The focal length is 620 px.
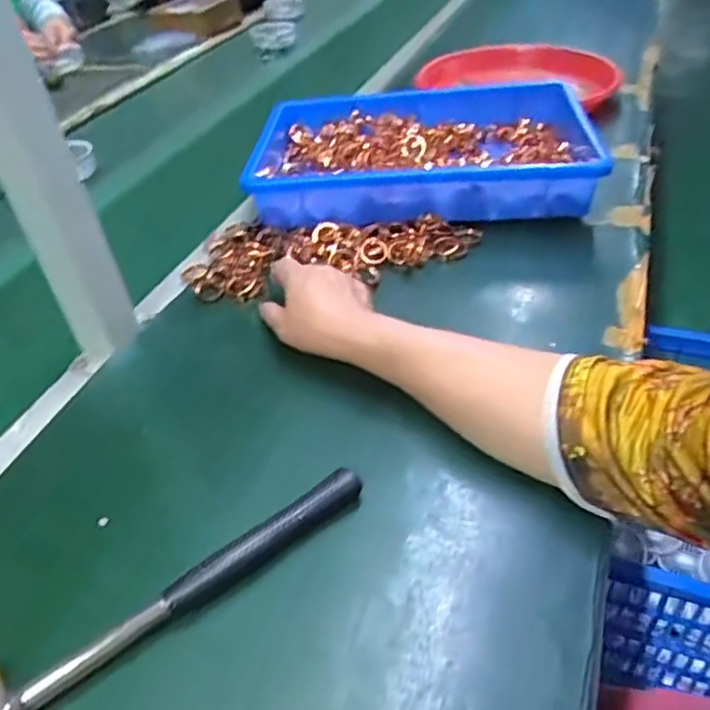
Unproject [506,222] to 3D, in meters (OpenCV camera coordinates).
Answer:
(0.158, -0.139, 0.647)

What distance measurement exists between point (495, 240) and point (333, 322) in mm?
242

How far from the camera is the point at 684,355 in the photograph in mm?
1036

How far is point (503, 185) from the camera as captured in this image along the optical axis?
2.021 feet

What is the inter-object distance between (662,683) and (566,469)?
68.3 cm

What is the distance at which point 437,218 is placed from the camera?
62.8cm

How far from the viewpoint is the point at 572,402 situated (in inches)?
14.64

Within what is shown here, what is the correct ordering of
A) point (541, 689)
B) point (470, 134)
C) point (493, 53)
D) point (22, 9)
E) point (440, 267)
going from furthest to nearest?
point (22, 9) → point (493, 53) → point (470, 134) → point (440, 267) → point (541, 689)

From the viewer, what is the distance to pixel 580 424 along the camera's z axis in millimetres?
366

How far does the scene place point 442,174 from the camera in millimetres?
607

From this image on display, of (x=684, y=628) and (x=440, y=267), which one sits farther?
(x=684, y=628)

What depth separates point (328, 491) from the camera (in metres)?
0.39

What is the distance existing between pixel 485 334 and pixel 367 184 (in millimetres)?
192

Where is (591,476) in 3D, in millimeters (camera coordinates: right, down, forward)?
(140, 72, 368)

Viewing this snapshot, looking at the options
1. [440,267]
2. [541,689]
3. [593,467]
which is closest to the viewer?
[541,689]

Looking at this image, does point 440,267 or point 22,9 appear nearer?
point 440,267

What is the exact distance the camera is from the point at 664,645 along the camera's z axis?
79.0cm

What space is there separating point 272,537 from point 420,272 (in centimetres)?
31.2

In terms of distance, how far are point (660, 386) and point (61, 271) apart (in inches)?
16.67

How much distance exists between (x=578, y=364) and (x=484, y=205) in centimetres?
29.9

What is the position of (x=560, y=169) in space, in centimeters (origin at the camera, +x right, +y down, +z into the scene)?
(19.8, -17.9, 59.7)

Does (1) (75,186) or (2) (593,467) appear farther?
(1) (75,186)

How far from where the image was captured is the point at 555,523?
14.99 inches
